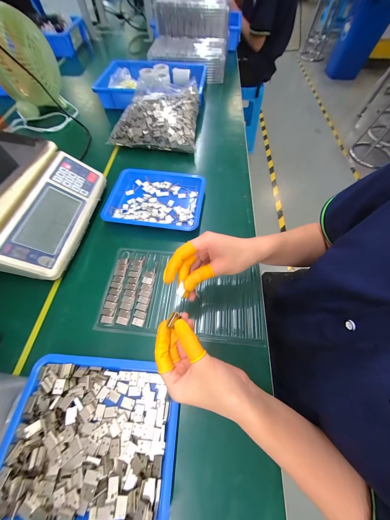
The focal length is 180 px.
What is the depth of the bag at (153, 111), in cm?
55.7
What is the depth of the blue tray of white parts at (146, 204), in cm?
44.2
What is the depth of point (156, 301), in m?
0.344
